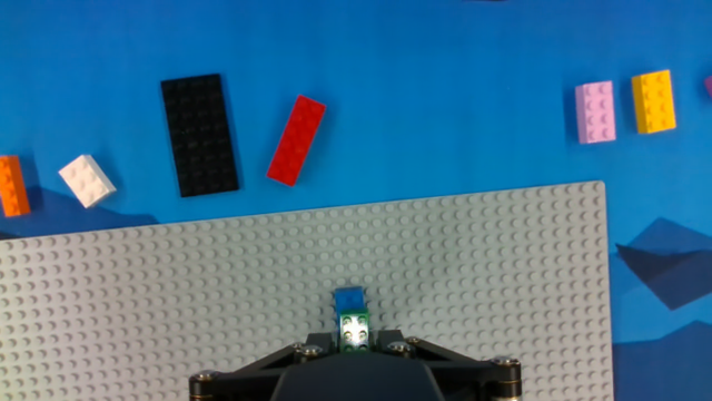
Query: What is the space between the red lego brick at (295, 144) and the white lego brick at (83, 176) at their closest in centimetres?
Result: 8.4 cm
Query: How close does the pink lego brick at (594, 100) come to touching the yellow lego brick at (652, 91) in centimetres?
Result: 1.4 cm
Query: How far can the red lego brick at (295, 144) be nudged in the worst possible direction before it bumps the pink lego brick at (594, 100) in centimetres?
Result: 13.8 cm
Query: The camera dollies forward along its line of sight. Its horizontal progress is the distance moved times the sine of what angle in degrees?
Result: 5°
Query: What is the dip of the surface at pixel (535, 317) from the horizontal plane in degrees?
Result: 5°
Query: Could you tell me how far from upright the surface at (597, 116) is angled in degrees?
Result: 88°
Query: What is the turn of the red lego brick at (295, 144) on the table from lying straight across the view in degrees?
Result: 67°
